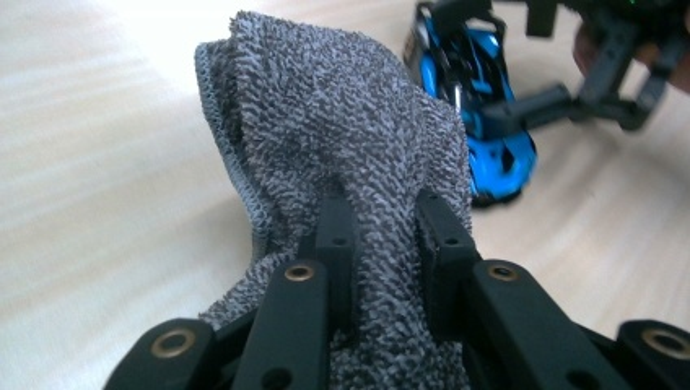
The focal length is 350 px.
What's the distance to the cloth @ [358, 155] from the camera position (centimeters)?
8.0
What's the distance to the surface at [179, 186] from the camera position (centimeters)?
16.4
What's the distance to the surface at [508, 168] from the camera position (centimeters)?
19.2
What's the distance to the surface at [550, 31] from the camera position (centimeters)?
22.4
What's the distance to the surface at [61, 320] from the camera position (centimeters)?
12.7
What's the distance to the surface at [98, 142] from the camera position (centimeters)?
16.6
